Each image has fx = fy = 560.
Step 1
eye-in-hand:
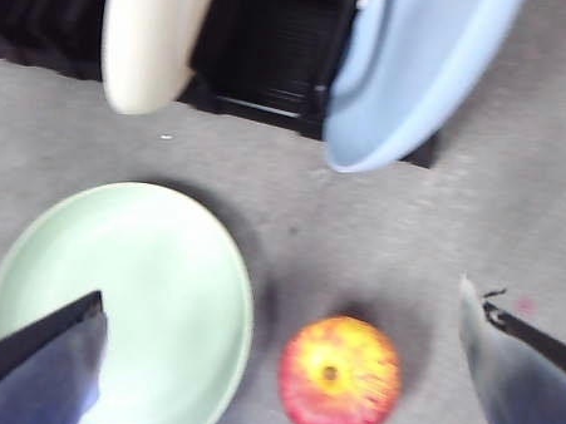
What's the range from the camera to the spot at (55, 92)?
18.7 in.
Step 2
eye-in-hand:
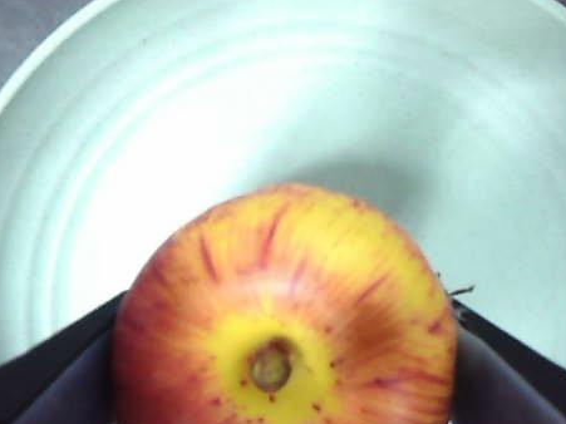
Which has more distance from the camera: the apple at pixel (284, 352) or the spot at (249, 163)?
The spot at (249, 163).
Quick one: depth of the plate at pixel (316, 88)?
6.2 in.
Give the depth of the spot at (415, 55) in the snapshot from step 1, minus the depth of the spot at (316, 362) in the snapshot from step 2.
9.8 in.
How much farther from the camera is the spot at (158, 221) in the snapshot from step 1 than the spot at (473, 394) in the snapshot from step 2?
12.2 in.
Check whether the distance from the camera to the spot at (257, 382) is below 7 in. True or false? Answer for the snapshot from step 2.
True.
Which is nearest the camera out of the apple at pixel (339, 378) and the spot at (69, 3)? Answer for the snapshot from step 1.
The apple at pixel (339, 378).
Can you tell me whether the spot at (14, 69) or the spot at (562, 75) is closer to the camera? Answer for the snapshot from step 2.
The spot at (562, 75).
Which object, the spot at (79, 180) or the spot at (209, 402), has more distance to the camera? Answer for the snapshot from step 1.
The spot at (79, 180).
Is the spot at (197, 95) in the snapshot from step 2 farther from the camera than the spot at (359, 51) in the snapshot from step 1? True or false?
False.
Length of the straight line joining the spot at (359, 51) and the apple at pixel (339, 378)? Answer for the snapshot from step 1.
8.8 in.
